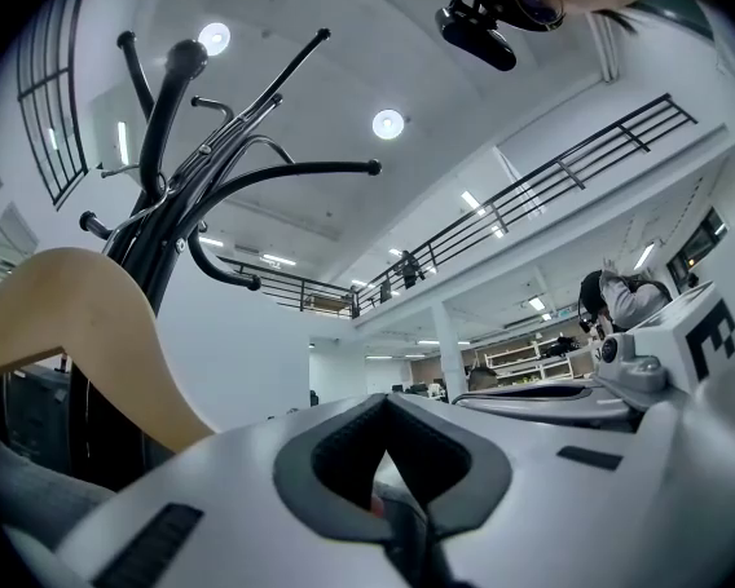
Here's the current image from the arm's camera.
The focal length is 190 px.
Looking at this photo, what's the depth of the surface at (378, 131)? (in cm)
About 273.4 cm
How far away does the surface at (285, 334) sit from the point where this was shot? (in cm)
About 219.9 cm
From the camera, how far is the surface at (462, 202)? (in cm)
About 421.9 cm
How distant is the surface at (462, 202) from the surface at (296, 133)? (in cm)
About 393.6 cm
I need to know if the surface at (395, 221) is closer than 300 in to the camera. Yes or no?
Yes
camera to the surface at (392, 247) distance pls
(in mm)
About 5447 mm
